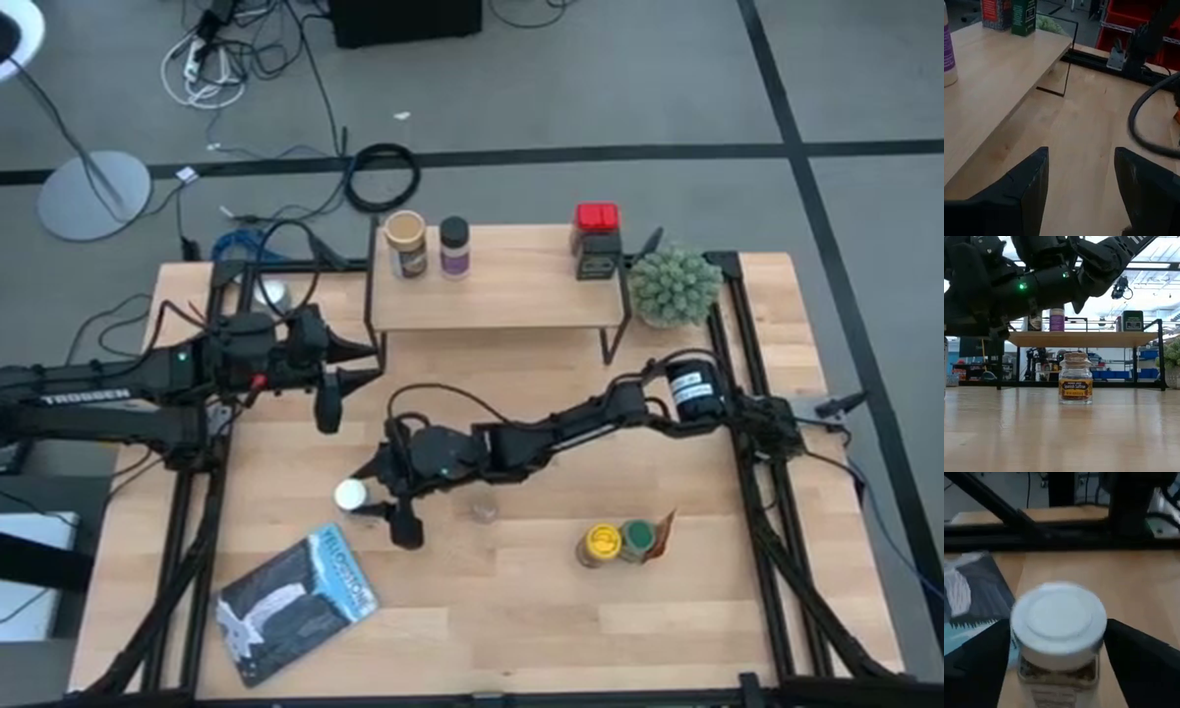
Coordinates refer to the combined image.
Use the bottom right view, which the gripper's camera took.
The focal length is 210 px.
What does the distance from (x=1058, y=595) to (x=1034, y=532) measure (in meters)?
0.246

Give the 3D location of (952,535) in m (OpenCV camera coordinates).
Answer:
(-0.205, -0.103, 0.379)

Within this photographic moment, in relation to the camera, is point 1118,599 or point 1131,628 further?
point 1118,599

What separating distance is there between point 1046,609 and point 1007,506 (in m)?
0.259

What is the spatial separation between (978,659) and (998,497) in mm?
297

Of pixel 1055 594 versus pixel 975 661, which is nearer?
pixel 975 661

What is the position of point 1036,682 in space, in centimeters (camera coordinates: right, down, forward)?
(-1.3, 4.5, 10.1)

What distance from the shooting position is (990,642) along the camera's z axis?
0.240 feet

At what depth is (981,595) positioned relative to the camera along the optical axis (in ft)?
0.848

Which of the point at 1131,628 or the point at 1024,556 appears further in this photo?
the point at 1024,556

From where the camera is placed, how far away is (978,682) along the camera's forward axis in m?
0.061

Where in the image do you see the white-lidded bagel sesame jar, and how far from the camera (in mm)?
[1059,643], 86 mm

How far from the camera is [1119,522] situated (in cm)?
31.6

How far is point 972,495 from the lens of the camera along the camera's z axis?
29.3cm

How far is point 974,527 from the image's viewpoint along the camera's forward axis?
0.388 metres

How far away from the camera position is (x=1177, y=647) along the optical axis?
0.683 ft

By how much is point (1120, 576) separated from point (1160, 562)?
0.064 metres

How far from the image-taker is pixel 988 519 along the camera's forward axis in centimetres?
44.4
